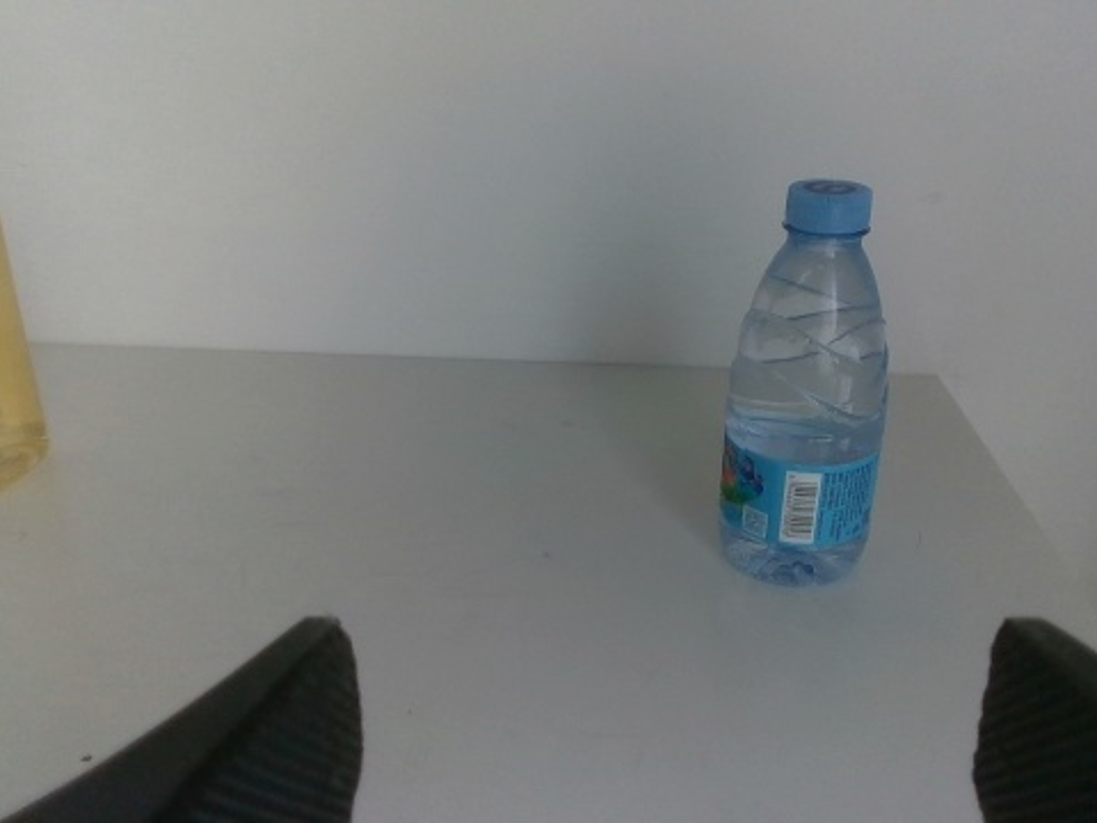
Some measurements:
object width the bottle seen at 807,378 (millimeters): 61
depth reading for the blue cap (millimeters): 382
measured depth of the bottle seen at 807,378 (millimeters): 405
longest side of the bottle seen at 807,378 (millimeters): 168
